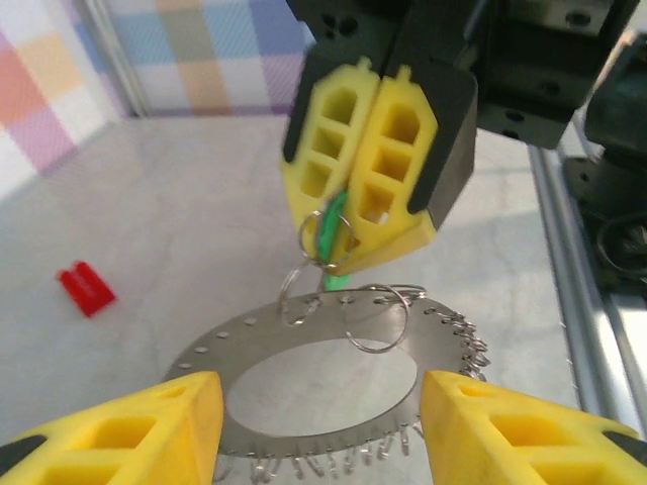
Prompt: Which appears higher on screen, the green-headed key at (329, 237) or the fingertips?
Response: the green-headed key at (329, 237)

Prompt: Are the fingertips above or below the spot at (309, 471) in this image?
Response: above

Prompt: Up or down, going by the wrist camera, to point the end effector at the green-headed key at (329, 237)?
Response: up

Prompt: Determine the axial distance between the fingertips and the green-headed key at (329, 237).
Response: 46 millimeters

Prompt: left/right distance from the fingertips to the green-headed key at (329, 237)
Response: right by 3 millimeters

